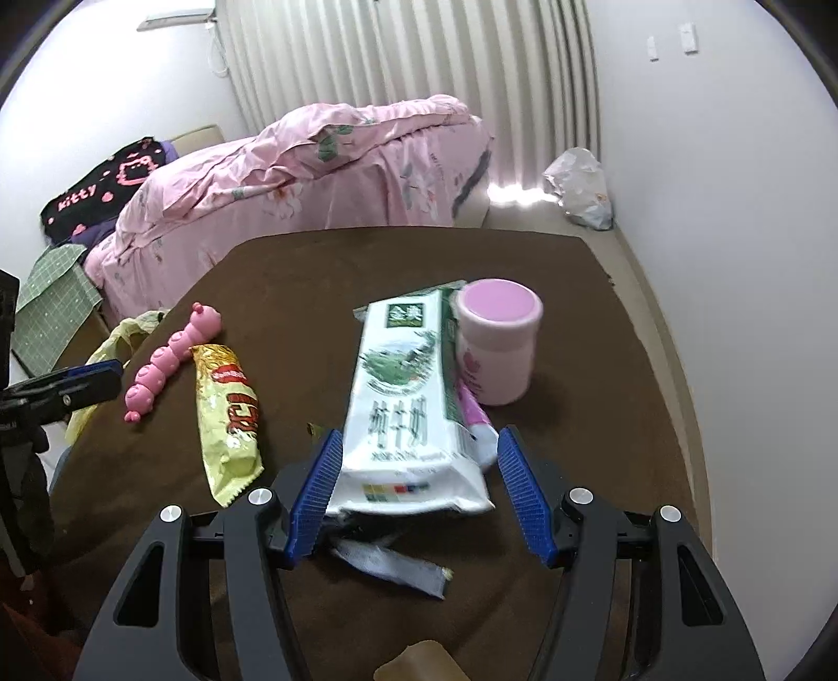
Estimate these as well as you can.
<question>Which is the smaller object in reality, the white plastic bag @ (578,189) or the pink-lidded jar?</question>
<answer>The pink-lidded jar.</answer>
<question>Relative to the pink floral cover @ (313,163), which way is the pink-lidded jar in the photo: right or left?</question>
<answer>Right.</answer>
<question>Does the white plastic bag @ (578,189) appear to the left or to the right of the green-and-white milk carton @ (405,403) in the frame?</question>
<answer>Right.</answer>
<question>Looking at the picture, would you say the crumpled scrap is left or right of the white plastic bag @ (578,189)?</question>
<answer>Left.</answer>
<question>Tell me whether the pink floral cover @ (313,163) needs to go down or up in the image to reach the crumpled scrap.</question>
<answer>Down.</answer>
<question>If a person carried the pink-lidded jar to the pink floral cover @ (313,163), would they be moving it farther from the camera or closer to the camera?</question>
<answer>Farther.</answer>
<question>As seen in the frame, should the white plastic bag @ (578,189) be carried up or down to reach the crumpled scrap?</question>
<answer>Down.</answer>
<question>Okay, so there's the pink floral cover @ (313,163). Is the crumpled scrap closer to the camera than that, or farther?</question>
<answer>Closer.</answer>
